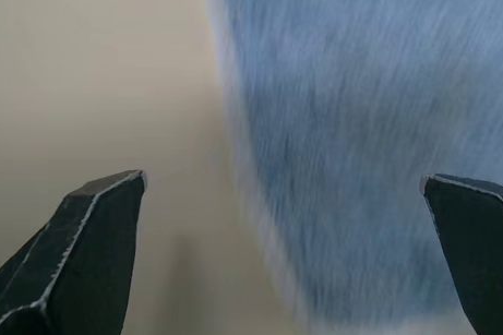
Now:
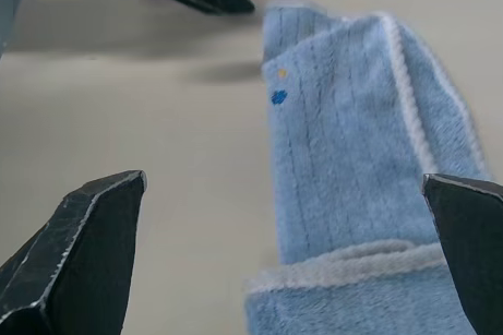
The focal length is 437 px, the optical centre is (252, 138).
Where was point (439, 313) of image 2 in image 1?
out of view
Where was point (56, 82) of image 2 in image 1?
out of view
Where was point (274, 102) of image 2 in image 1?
out of view
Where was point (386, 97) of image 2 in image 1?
out of view
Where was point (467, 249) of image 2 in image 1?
on the gripper
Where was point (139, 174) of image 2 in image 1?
on the gripper
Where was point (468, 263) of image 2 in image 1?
on the gripper
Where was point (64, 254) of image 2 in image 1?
on the gripper
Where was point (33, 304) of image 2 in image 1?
on the gripper
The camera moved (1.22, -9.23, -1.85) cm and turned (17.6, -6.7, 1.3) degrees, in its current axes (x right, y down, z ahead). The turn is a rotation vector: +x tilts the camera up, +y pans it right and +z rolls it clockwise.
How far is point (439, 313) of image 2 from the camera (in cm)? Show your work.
In image 1: out of view, so can't triangulate
Estimated depth ≈ 19.5 cm
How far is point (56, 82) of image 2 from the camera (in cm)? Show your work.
In image 1: out of view, so can't triangulate
Estimated depth ≈ 26.7 cm
